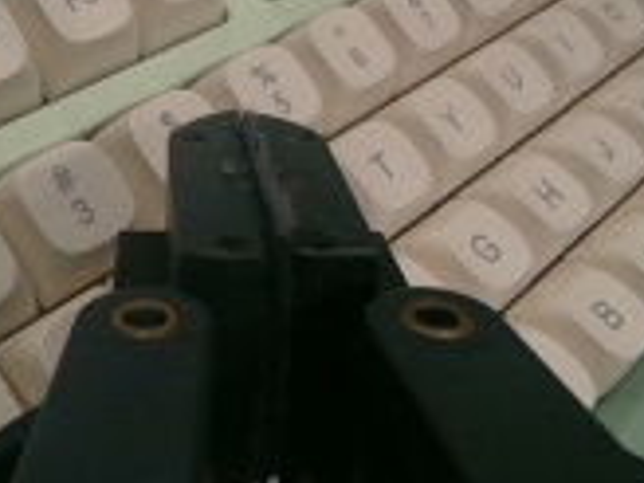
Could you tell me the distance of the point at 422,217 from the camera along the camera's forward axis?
0.14 metres

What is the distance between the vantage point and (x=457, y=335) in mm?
75

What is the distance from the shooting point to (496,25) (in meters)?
0.17

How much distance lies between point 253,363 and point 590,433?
1.15 inches

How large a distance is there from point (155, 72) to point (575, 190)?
7.3cm

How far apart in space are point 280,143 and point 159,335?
3.5 cm

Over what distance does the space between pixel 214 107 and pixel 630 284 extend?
0.238 feet

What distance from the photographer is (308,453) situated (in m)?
0.08

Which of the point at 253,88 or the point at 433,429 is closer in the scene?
the point at 433,429

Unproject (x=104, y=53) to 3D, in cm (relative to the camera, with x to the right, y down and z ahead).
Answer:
(-3.2, -2.8, 12.2)

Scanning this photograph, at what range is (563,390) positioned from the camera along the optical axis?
69 mm

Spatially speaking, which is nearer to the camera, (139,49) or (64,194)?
(64,194)

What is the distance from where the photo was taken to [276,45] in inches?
5.27

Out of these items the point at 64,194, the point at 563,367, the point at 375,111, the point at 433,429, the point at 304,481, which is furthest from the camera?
the point at 375,111

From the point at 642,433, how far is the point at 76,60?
0.10 metres

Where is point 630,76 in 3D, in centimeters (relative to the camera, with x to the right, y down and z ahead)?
(5.8, -3.3, 17.8)

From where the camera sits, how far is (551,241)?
0.15 m

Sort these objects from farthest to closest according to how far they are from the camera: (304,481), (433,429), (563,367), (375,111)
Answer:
(375,111) > (563,367) > (304,481) > (433,429)

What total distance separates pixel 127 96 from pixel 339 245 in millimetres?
59

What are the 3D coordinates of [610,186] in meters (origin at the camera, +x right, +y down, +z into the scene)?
(0.048, -0.010, 0.158)

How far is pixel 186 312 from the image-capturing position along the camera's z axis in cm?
7.3

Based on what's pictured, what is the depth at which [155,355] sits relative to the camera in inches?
2.67

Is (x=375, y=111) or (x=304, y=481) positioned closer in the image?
(x=304, y=481)
